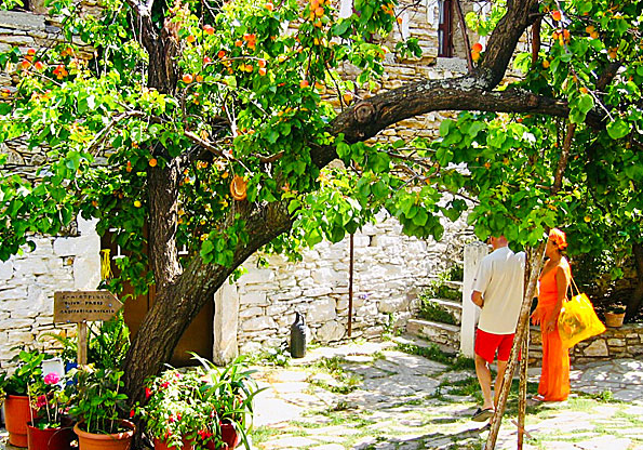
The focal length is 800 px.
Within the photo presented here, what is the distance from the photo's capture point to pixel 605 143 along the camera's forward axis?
14.0 ft

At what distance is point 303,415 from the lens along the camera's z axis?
684cm

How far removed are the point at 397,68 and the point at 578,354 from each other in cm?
382

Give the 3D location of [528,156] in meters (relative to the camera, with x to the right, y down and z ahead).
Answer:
(1.20, -0.40, 4.61)

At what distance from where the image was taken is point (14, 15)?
23.1 ft

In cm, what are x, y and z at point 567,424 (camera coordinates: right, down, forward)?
(187, 151, 606)

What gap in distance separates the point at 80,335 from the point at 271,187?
171cm

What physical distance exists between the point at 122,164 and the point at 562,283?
11.4 feet

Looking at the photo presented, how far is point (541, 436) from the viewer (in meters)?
5.74

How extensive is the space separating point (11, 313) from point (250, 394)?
3.04m

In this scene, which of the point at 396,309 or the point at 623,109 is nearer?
the point at 623,109

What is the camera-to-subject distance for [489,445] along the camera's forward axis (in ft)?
13.4

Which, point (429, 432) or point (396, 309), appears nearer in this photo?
point (429, 432)

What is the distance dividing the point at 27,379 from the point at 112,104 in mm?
2187

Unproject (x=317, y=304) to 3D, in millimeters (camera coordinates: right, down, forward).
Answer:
(-50, 913, 9172)

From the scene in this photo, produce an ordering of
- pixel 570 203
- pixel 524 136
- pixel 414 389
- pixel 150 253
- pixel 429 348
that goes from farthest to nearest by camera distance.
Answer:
pixel 429 348
pixel 414 389
pixel 150 253
pixel 570 203
pixel 524 136

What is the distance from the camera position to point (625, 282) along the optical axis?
376 inches

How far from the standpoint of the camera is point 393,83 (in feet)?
30.7

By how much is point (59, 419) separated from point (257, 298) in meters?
3.80

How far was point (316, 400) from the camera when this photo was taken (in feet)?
24.0

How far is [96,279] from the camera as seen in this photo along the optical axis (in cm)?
750

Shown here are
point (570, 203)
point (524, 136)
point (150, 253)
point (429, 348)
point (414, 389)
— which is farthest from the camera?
point (429, 348)

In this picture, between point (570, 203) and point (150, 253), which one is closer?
point (570, 203)
